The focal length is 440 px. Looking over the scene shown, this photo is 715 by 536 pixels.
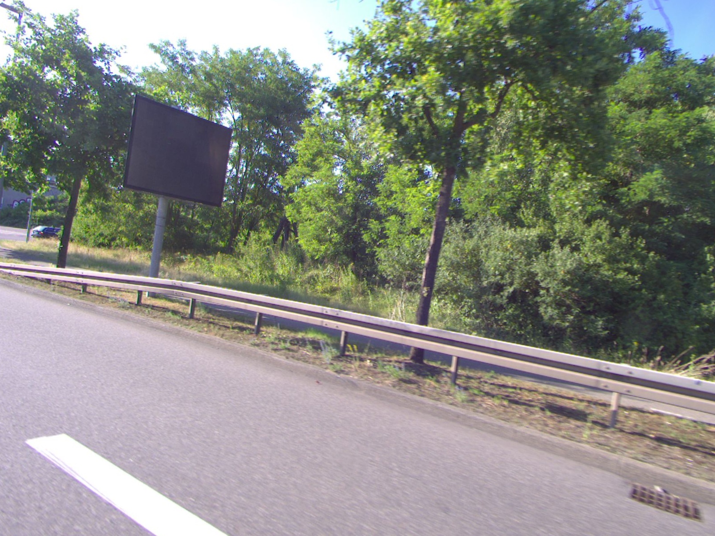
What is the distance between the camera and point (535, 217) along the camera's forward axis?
42.0 feet

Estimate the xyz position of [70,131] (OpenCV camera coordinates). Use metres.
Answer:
(-8.14, -3.75, 13.22)

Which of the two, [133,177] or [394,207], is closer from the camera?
[133,177]

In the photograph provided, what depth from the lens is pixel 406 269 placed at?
15883mm

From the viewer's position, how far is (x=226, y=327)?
29.2ft

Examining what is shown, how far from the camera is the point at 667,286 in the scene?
394 inches

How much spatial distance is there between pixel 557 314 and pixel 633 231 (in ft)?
14.2

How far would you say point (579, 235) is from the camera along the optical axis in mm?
10964

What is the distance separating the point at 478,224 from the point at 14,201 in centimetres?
7907

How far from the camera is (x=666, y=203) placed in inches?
454

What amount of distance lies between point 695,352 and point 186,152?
42.1ft

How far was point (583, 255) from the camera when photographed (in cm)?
1050

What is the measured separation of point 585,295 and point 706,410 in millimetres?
5790

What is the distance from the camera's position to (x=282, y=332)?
9.15 meters

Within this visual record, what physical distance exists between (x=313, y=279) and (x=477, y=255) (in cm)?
844

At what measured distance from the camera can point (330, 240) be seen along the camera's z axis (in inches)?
755

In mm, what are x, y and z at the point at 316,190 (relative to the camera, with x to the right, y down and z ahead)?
(-1661, -3081, 18382)

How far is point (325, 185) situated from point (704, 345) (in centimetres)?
1344

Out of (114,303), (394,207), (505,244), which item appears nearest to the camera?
(114,303)

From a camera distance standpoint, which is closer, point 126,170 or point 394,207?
point 126,170

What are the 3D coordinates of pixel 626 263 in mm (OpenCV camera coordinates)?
(6546, -115, 10338)

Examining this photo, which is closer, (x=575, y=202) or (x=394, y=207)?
(x=575, y=202)

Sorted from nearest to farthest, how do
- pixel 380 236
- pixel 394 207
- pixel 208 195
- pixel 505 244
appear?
pixel 505 244 → pixel 208 195 → pixel 394 207 → pixel 380 236
